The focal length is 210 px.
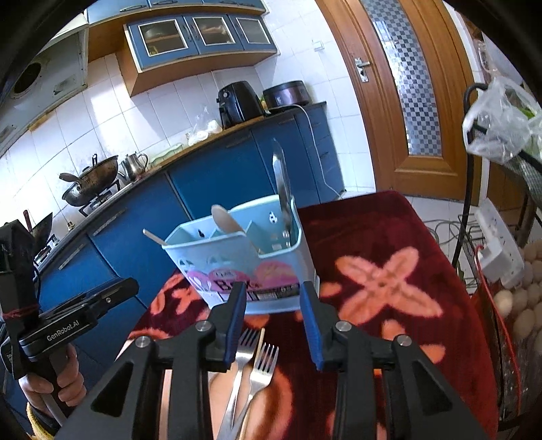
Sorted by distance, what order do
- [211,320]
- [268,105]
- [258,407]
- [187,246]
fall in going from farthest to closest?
[268,105] > [187,246] > [258,407] > [211,320]

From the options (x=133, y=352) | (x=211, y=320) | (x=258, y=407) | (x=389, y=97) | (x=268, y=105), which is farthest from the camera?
(x=268, y=105)

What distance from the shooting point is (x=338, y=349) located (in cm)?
6.9

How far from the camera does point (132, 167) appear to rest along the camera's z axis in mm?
881

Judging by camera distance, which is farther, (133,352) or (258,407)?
(258,407)

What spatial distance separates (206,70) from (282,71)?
2.012 feet

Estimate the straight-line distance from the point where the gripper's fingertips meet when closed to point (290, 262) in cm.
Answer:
10.5

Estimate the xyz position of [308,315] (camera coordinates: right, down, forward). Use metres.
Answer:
(0.018, 0.038, 0.093)

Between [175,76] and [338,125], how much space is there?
120.4 cm

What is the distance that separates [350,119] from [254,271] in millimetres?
1473

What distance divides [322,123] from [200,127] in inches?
33.72

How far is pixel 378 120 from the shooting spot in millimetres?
1103

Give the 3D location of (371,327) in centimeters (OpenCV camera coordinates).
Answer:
(11.6, 10.8, 20.5)

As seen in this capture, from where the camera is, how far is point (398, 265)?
266 millimetres

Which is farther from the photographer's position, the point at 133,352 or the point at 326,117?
the point at 326,117

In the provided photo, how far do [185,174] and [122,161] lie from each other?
1.619ft

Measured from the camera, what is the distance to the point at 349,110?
3.990 feet

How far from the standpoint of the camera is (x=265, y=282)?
0.831ft

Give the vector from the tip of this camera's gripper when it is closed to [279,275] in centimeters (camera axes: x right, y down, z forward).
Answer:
(0.8, 1.1, 11.5)

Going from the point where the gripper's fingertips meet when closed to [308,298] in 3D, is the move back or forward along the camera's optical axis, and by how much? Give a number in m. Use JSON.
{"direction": "back", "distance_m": 0.026}

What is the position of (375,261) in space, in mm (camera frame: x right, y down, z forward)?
(161, 40, 291)

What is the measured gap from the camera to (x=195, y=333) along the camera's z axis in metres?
0.073

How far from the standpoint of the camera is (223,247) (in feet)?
0.753

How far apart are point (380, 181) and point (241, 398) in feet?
5.232

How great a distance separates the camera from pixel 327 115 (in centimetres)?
135.4

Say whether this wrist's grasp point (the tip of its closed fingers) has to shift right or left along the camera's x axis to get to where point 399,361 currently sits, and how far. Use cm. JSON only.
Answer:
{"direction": "right", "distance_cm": 4.6}

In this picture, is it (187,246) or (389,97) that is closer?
(187,246)
